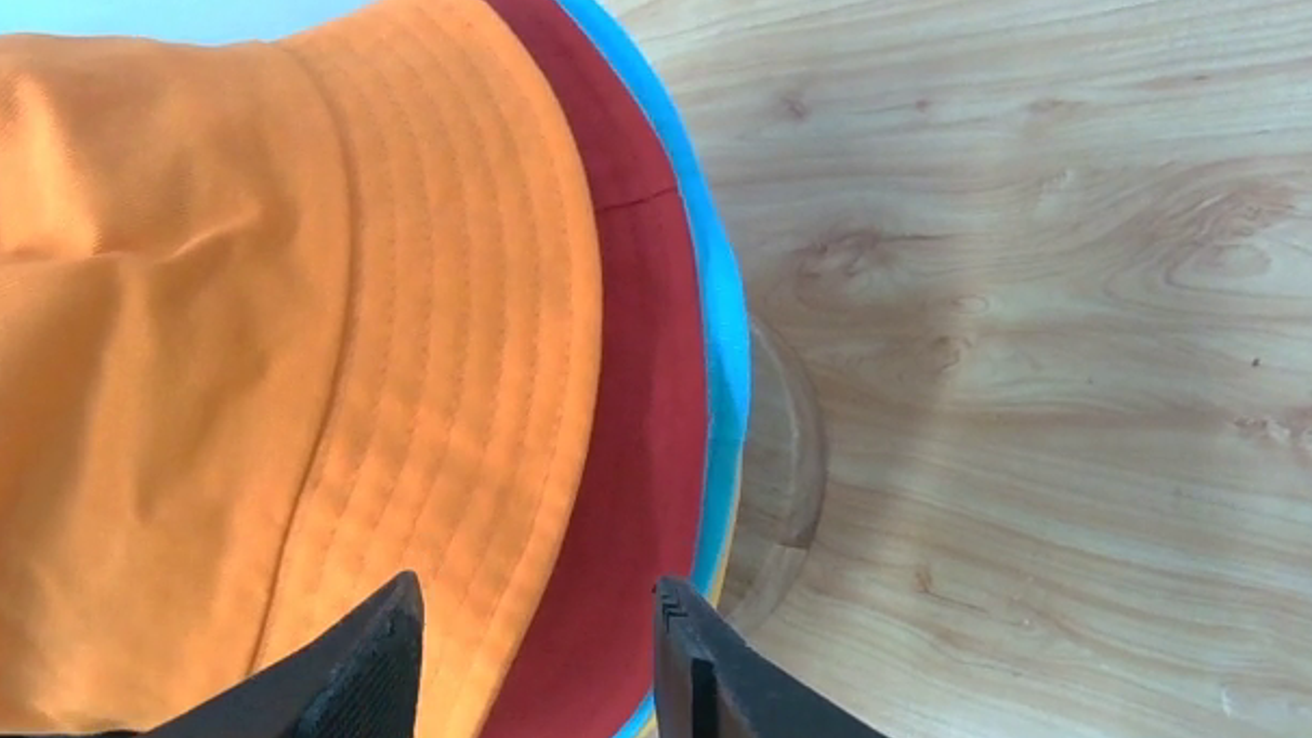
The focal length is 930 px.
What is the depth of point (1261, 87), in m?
0.256
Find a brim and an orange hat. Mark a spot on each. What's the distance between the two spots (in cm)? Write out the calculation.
Brim: pixel (576, 684), depth ≈ 22.6 cm
Orange hat: pixel (169, 338), depth ≈ 18.8 cm
Gap in the image plane ≈ 11.4 cm
Depth gap = 22.6 − 18.8 = 3.8 cm
Total distance = √(gap in the image plane² + depth gap²) = √(11.4² + 3.8²) = 12.0 cm
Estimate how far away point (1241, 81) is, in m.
0.260
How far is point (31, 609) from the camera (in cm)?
19.1
